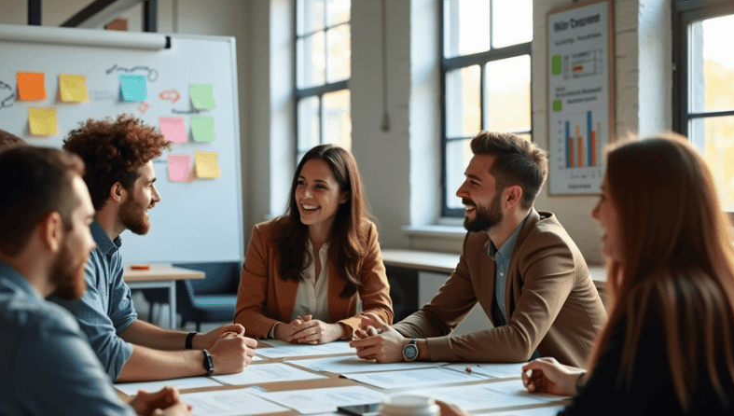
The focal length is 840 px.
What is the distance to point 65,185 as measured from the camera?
117cm

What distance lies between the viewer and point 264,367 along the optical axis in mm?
2041

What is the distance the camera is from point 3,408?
3.43 feet

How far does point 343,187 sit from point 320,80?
417 cm

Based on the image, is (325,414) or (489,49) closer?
(325,414)

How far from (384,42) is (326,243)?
3.19 m

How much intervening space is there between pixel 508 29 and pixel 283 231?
2.78m

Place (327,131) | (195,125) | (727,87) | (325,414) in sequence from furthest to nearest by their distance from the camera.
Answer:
(327,131), (195,125), (727,87), (325,414)

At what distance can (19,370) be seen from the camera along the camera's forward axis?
3.40ft

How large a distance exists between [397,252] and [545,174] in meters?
2.77

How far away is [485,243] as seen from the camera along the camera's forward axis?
2532 mm

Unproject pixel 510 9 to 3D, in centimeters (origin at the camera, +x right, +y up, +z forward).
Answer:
(85, 118, 506)

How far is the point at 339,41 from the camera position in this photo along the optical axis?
6639 millimetres

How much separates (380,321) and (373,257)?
1.17 ft

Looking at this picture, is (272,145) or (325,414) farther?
(272,145)

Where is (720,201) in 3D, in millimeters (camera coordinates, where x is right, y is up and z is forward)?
(539, 11, 1316)

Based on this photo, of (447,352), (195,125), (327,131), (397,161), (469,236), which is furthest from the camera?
(327,131)

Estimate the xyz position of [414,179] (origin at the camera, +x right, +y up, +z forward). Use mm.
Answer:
(312, 188, 5580)

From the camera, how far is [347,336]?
2.53 m

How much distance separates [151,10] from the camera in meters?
5.01

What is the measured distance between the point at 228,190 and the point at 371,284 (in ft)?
7.07

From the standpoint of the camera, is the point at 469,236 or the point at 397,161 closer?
the point at 469,236

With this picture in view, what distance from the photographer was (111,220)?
84.7 inches
